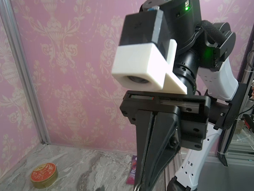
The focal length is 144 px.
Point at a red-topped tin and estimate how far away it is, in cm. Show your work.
Location: (44, 175)
Opposite edges: (39, 165), (49, 186)
Span in the image = √((49 - 39)² + (186 - 165)²) = 23 px
Physical span ≈ 10.0 cm
Depth = focal length × physical span / span in the image = 144 × 10.0 / 23 = 62.6 cm
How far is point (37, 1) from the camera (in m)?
0.589
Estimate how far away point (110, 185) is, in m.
0.612
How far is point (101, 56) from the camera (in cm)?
64.8
